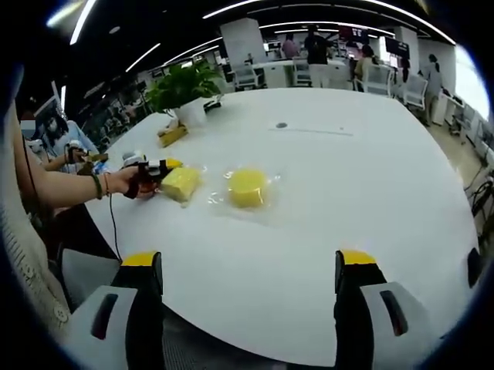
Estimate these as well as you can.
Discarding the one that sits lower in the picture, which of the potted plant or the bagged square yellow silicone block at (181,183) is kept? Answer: The potted plant.
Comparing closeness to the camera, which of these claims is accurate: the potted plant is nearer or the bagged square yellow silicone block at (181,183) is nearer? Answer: The bagged square yellow silicone block is nearer.
